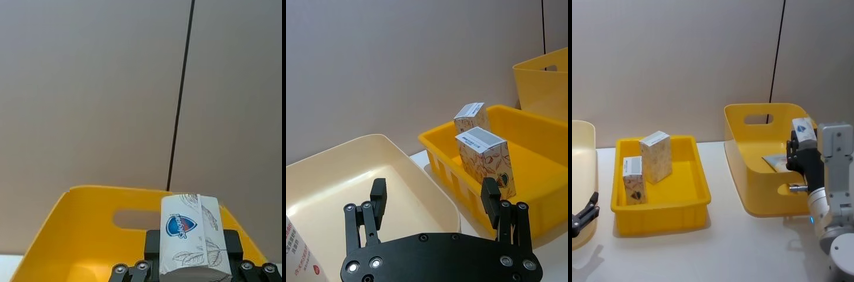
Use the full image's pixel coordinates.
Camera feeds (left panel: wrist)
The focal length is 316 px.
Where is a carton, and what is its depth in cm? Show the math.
Position in the image: (190, 239)
Endpoints: (159, 251), (226, 252)
Apparent size = √((226 − 159)² + (252 − 251)²) = 67 px
Actual size ≈ 3.2 cm
Depth = focal length × actual size / apparent size = 316 × 3.2 / 67 = 15.1 cm
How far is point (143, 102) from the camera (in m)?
0.413
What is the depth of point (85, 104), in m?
0.401
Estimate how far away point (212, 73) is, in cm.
41.7
